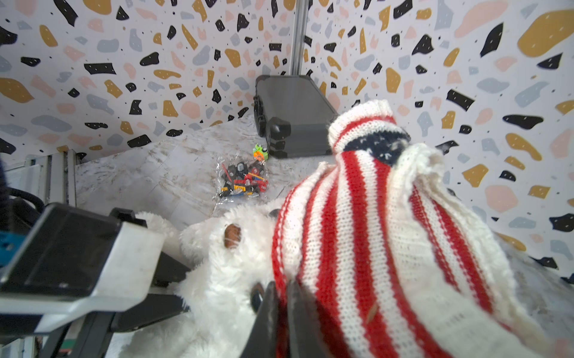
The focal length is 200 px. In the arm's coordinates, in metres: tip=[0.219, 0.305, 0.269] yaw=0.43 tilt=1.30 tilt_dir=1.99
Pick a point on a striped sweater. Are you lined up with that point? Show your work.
Striped sweater: at (397, 264)
Where the gripper would land, going straight down: (280, 291)
Offset right in the image ≈ 0.046 m
Offset up in the image ≈ 0.002 m
Image right, in the arm's axes = (cos(yaw), sin(yaw)) = (cos(0.43), sin(0.43)) = (0.909, 0.417)
Image up, in the arm's axes = (-sin(yaw), cos(yaw)) = (-0.417, 0.909)
Move = offset right · image right + offset up · image up = 0.046 · (0.909, 0.417) + 0.002 · (-0.417, 0.909) = (0.041, 0.021) m
Goal = tip + move = (0.219, 0.305) + (0.041, 0.021) = (0.260, 0.326) m
Distance to move = √(0.041² + 0.021²) = 0.046 m
Lined up (within 0.02 m)? 0.046 ≥ 0.02, so no
